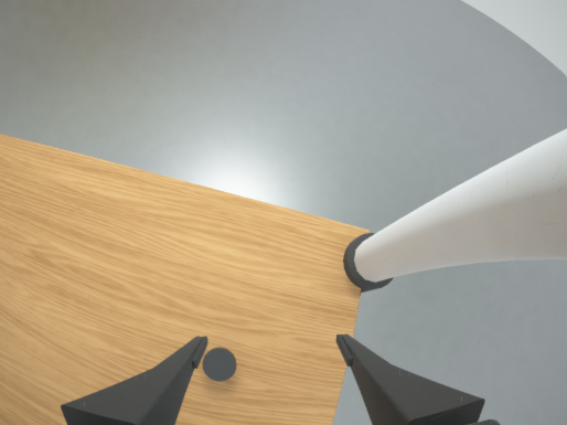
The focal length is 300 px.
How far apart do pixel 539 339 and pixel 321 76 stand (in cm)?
241.4

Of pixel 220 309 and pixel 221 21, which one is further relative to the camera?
pixel 221 21

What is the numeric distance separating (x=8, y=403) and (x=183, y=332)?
36.9 cm

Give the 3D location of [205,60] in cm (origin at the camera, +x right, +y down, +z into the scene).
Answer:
(-49.8, -99.3, 173.3)

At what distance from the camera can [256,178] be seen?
149.3cm

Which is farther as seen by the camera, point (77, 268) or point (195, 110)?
point (195, 110)

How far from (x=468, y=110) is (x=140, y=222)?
2492 mm

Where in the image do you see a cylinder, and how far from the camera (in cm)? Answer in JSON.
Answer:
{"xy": [220, 364], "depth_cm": 36.1}

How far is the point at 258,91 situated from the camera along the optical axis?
1.698 metres

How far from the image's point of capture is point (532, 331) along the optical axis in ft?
4.779

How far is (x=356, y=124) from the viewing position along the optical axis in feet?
5.676

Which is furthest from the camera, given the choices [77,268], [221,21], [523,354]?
[221,21]

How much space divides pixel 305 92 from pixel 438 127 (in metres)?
0.979

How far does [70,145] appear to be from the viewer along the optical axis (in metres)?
1.382

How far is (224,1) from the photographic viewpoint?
6.613ft

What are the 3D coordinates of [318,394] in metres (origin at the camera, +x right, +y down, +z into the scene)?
(0.054, 0.268, 0.385)

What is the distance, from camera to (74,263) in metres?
0.387

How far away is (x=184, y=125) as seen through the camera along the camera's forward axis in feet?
5.039
